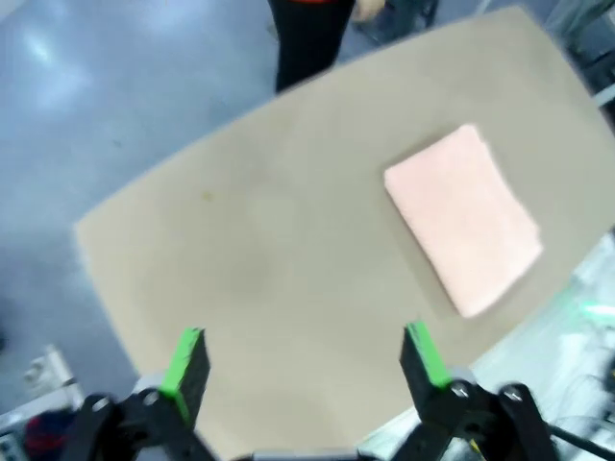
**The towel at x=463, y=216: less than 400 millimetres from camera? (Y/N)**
N

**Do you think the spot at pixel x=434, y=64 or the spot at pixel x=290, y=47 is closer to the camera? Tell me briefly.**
That's the spot at pixel x=434, y=64.

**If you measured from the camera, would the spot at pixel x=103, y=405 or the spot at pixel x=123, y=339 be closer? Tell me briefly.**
The spot at pixel x=103, y=405 is closest.

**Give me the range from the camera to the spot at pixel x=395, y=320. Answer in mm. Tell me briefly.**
About 555 millimetres from the camera.

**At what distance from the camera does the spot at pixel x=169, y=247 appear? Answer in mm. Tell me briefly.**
Around 559 millimetres.

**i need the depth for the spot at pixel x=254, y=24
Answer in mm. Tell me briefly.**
The depth is 1609 millimetres.

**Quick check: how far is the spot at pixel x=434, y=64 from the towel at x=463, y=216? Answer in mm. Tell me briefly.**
approx 336 millimetres

